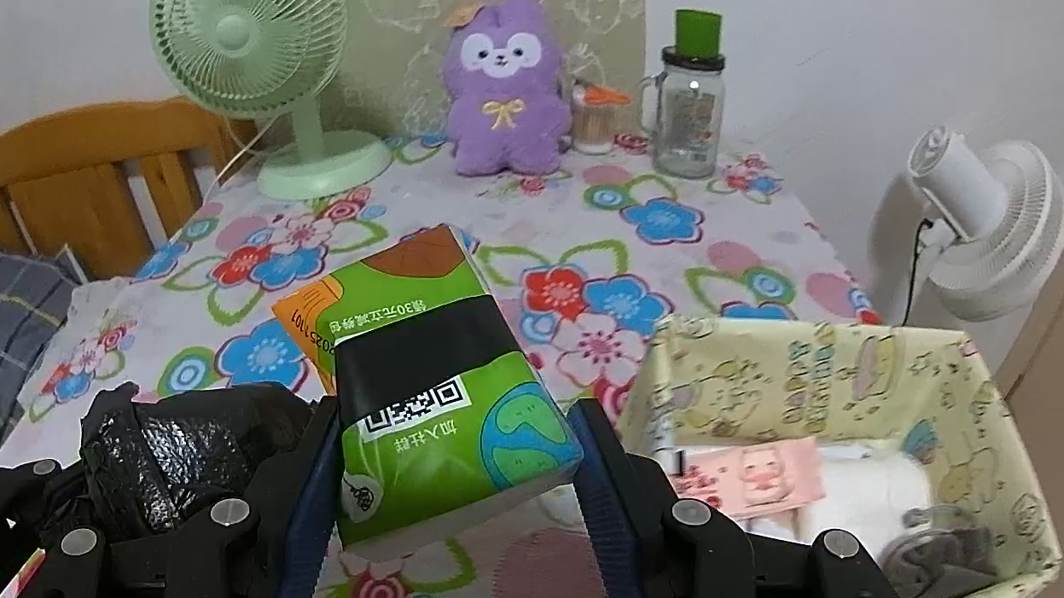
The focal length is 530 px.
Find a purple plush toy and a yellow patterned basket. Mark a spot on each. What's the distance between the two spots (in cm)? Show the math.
Purple plush toy: pixel (508, 115), depth ≈ 54.6 cm
Yellow patterned basket: pixel (736, 380), depth ≈ 22.8 cm
Gap across the image ≈ 23.9 cm
Depth gap = 54.6 − 22.8 = 31.8 cm
Distance = √(gap across the image² + depth gap²) = √(23.9² + 31.8²) = 39.8 cm
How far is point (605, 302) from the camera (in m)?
0.390
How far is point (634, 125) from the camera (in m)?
0.662
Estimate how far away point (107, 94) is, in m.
0.706
